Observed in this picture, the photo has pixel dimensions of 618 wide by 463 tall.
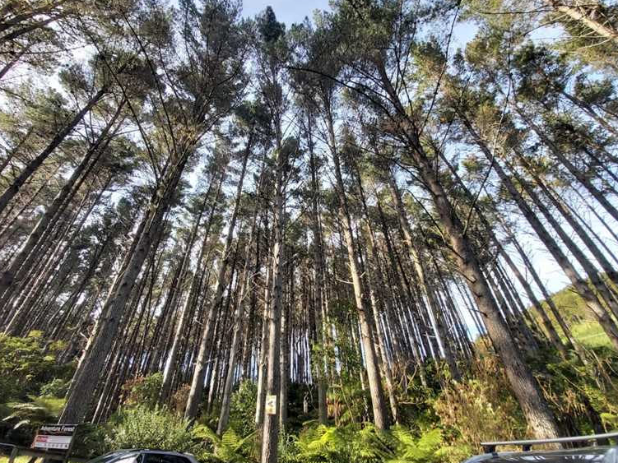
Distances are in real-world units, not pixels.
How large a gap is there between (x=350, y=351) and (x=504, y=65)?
11.1 metres

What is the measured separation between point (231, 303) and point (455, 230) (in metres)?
18.0

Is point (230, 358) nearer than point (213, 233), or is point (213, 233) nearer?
point (230, 358)

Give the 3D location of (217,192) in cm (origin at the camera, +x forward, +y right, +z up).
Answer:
(1392, -456, 200)

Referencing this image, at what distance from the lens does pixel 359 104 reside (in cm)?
1138

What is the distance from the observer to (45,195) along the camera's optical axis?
17363mm

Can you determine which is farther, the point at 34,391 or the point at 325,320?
the point at 34,391

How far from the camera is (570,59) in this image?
1013 centimetres

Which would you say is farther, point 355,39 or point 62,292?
point 62,292

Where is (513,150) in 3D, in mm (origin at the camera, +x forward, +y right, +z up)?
(11792, 8688, 3486)

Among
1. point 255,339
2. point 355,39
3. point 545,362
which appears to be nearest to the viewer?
point 355,39

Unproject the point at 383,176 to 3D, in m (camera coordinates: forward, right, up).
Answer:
(13.23, 3.53, 2.65)

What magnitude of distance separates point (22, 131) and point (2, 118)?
2.45ft

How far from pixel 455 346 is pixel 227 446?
1350 cm

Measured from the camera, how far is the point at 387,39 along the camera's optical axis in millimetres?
6514

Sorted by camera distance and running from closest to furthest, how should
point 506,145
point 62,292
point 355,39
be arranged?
point 355,39
point 506,145
point 62,292

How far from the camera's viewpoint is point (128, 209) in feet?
61.0

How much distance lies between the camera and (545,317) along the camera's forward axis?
11985mm

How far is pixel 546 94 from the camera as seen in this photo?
1208 centimetres

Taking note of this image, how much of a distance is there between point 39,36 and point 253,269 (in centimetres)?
1168

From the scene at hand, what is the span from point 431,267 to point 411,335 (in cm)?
794

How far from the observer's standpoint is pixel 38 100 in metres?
11.3

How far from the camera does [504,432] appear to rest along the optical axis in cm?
441
